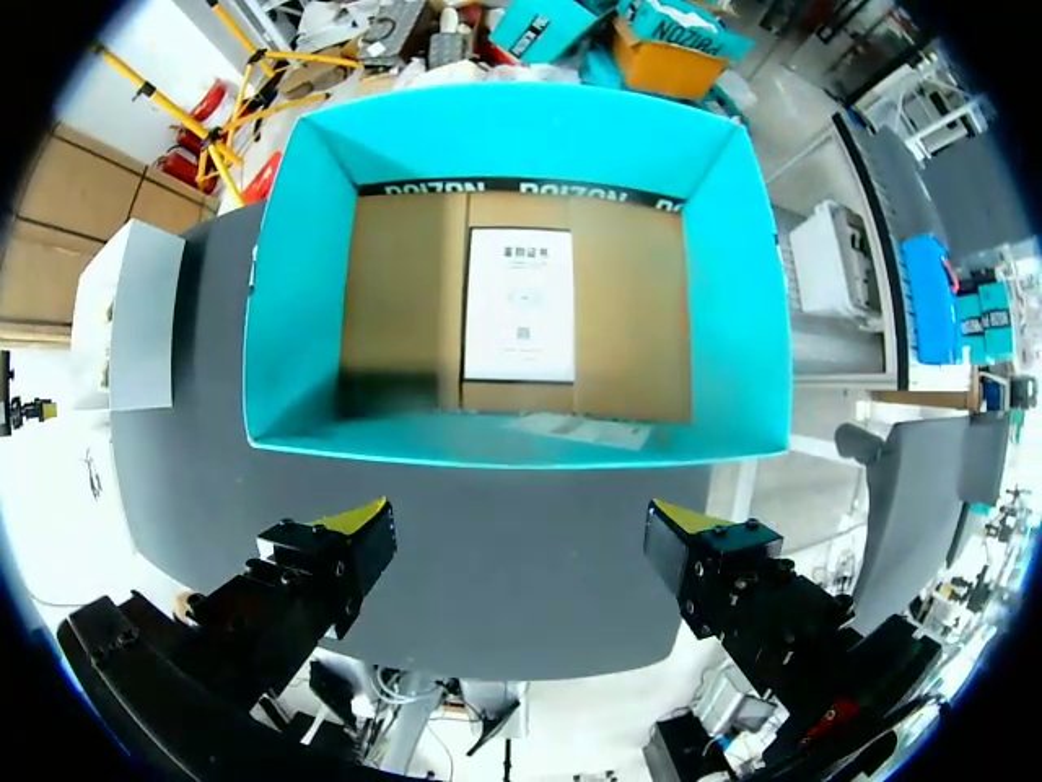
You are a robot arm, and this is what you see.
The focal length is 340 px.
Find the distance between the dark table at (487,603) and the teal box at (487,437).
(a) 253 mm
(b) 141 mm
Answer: (a)
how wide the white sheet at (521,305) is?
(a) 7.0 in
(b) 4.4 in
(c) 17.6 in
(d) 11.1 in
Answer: (b)
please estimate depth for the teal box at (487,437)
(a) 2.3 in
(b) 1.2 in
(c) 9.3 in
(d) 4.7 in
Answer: (c)
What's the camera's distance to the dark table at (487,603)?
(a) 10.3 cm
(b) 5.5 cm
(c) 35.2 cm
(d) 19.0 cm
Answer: (c)
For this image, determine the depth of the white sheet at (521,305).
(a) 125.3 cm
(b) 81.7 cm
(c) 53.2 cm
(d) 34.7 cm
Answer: (d)
